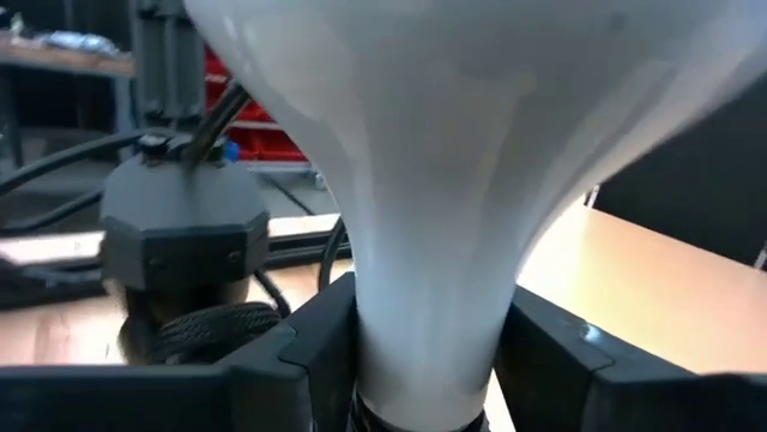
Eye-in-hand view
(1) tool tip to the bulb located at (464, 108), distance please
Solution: 6.6 centimetres
